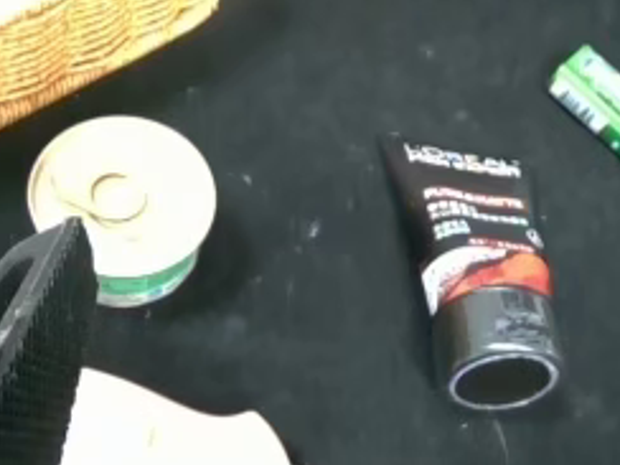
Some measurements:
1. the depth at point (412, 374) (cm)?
33
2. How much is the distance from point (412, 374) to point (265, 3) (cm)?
19
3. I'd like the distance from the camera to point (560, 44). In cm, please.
43
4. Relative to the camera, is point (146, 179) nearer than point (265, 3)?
yes
